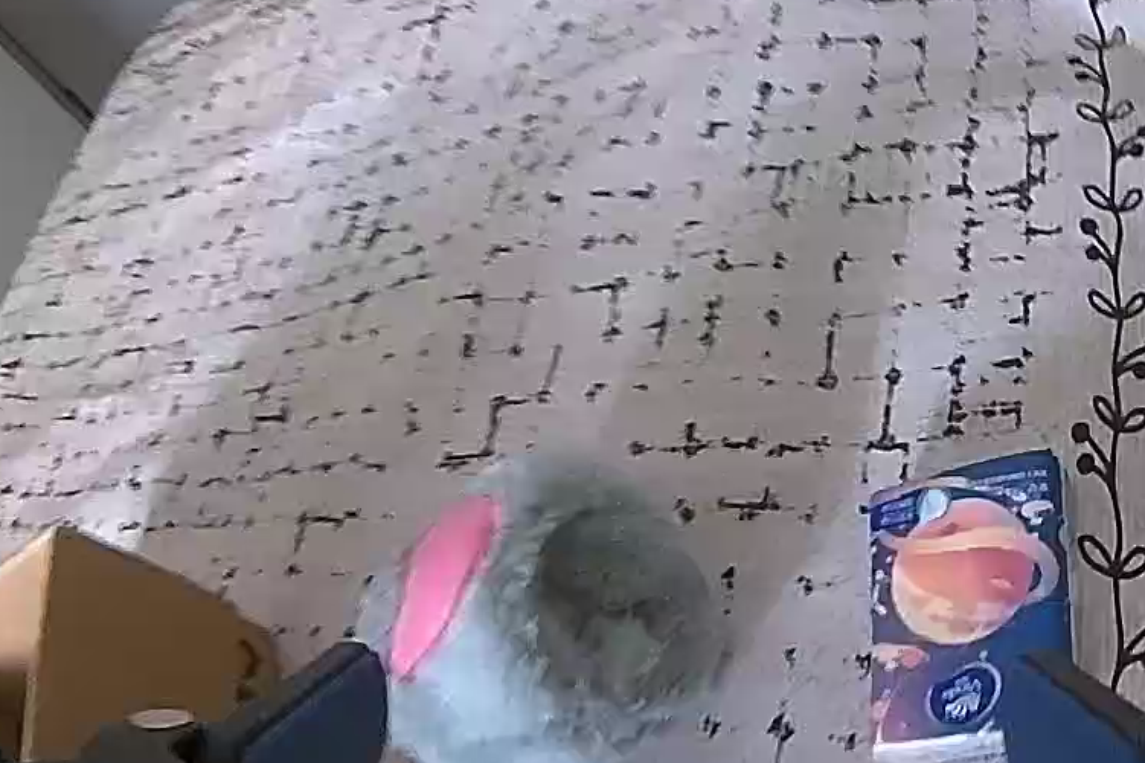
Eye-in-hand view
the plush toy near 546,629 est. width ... 3.5 inches
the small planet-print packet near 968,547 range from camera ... 10.5 inches
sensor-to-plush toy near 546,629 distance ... 10.0 inches
